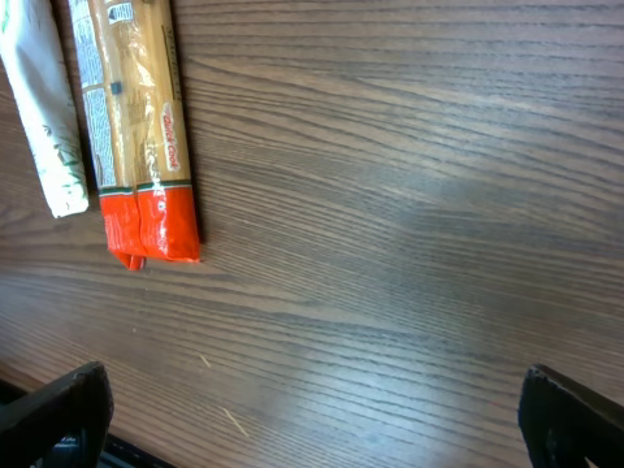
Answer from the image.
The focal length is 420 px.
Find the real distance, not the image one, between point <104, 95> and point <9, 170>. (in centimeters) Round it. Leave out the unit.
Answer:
18
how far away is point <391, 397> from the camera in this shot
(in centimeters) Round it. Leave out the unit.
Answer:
31
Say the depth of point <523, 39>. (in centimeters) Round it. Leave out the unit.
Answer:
25
